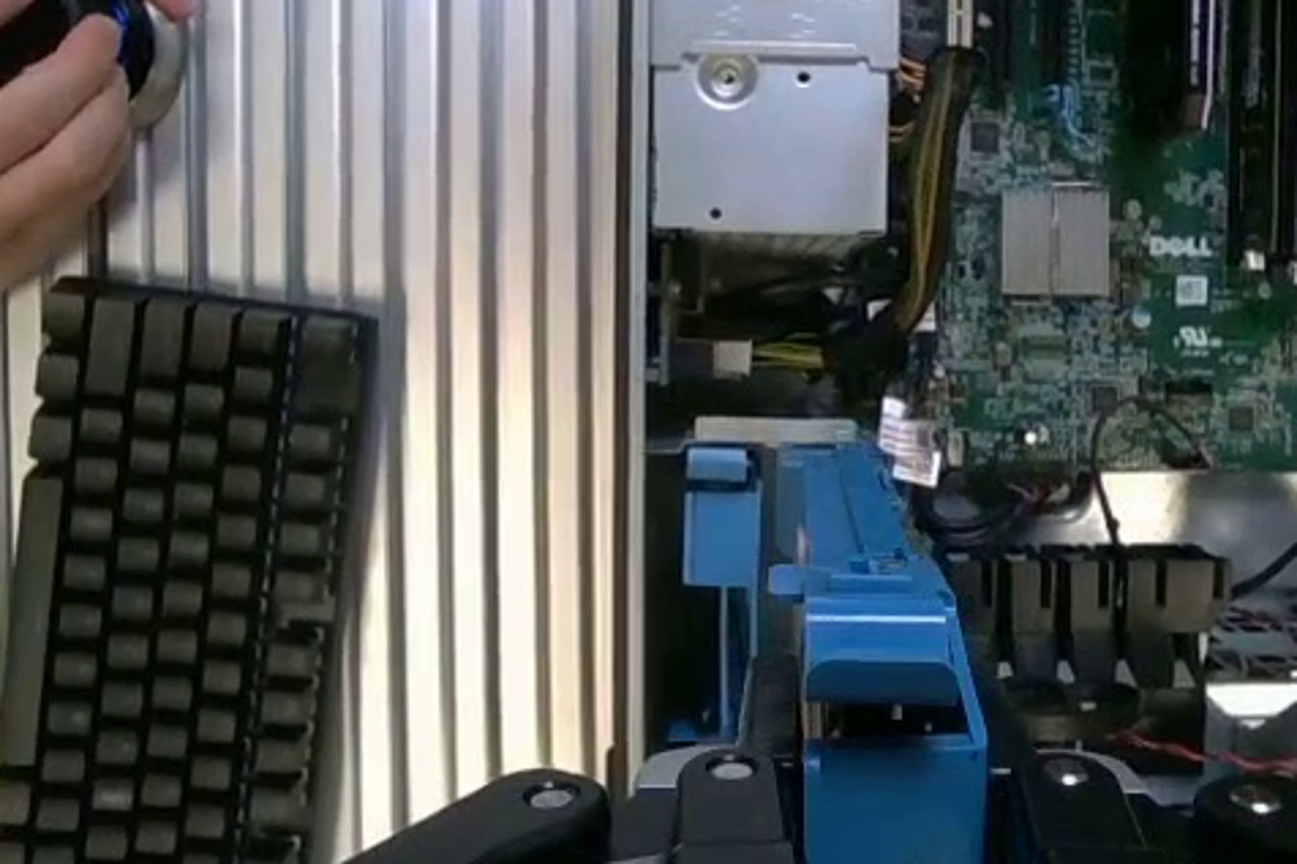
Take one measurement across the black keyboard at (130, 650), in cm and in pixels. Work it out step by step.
True span ≈ 12.1 cm
Edges: (9, 636), (325, 673)
Span in pixels = √((325 - 9)² + (673 - 636)²) = 318 px
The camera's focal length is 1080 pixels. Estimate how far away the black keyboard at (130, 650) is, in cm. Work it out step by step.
Depth = focal length · true span / span in pixels = 1080 · 12.1 / 318 = 41.1 cm
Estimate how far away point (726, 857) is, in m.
0.090
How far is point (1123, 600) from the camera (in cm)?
37.3
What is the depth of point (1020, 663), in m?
0.366
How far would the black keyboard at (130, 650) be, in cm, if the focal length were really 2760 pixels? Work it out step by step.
Depth = focal length · true span / span in pixels = 2760 · 12.1 / 318 = 105.0 cm
